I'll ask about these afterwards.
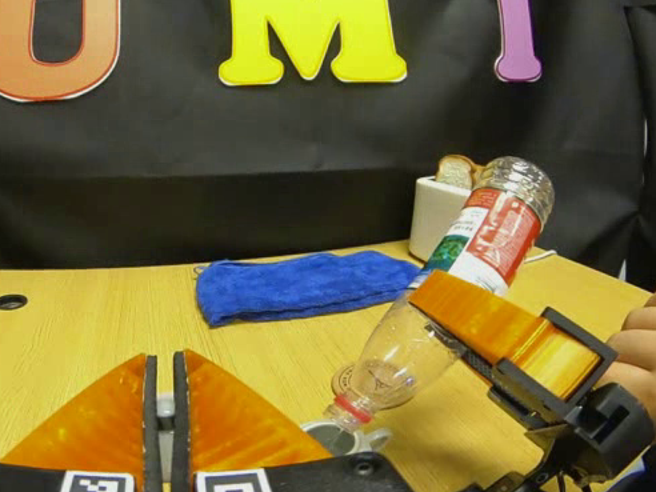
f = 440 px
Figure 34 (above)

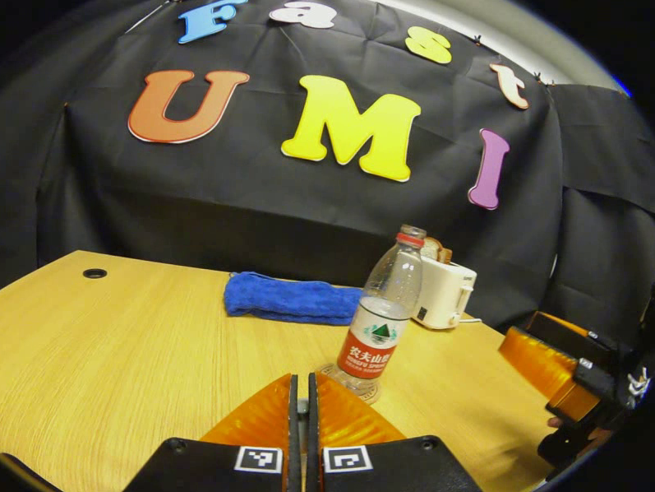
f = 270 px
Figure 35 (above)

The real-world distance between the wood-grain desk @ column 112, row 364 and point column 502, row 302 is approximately 107.7 centimetres.
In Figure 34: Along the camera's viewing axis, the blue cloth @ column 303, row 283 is 59.5 centimetres out.
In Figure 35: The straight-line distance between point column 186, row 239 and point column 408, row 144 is 62.9 centimetres.
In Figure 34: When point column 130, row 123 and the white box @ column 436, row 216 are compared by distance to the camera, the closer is point column 130, row 123.
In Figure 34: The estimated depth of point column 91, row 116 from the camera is 57.3 centimetres.
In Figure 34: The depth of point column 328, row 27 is 64.7 centimetres.
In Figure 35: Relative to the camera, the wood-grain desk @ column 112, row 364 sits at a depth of 18.3 centimetres.
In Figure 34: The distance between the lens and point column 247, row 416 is 10.6 centimetres.
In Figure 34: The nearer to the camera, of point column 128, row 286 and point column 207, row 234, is point column 128, row 286.
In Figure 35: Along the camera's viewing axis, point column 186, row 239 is 55.6 centimetres out.
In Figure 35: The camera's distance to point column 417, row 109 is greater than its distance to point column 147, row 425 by 50.7 centimetres.
